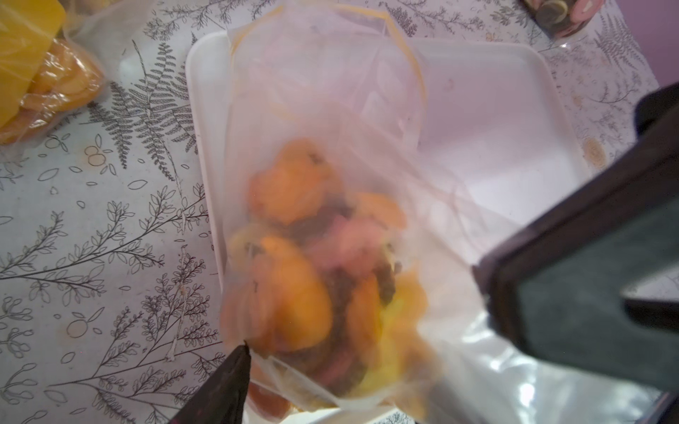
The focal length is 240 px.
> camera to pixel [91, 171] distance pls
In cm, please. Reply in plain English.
In this image, the depth of pixel [91, 171] is roughly 14.5 centimetres.
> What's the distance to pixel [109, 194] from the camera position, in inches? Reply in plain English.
Measured from the camera, pixel [109, 194] is 5.7 inches away.
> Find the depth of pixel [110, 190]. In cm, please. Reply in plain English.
Measured from the camera, pixel [110, 190] is 14.6 centimetres away.
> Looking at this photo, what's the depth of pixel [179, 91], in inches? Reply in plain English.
From the viewpoint of this photo, pixel [179, 91] is 6.7 inches away.
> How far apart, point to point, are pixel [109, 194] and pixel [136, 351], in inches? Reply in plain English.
The actual distance between pixel [109, 194] and pixel [136, 351] is close to 3.5 inches.
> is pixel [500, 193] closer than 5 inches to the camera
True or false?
false
